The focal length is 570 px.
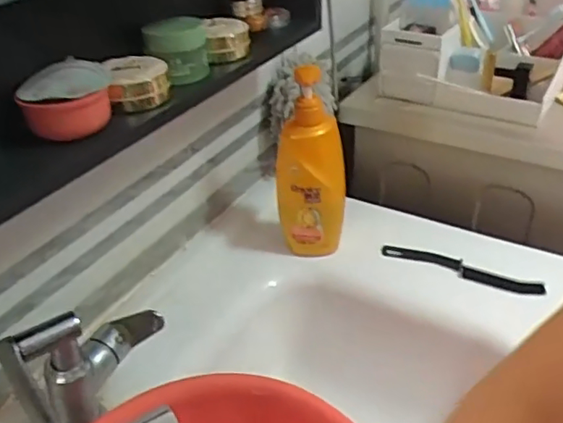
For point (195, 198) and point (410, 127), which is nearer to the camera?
point (195, 198)

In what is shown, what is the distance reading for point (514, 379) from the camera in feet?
1.01

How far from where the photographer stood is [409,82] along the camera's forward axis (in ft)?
2.85

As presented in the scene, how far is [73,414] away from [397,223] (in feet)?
1.62

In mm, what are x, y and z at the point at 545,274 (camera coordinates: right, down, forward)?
(334, 79, 724)

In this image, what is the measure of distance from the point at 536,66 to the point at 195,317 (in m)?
0.58

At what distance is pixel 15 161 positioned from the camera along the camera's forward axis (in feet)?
1.46

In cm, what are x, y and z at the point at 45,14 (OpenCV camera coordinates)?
(-22.6, -18.9, 54.9)

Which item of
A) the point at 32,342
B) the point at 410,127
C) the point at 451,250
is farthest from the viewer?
the point at 410,127

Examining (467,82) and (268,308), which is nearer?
(268,308)

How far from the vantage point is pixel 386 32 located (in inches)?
33.20

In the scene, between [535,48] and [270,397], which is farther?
[535,48]

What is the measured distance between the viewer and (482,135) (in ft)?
2.73

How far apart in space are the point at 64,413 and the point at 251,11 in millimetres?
459

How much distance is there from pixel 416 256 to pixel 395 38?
0.32m

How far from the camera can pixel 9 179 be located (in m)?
0.43

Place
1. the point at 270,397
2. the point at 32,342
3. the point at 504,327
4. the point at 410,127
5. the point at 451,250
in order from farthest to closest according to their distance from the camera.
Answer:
the point at 410,127
the point at 451,250
the point at 504,327
the point at 270,397
the point at 32,342

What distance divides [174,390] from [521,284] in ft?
1.47

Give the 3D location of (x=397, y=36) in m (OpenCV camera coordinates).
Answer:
(0.171, -0.257, 0.840)

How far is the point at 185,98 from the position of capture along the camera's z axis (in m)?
0.55

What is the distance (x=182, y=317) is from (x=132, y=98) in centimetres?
30.1

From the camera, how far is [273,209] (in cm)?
87.1

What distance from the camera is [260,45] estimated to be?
0.64 m
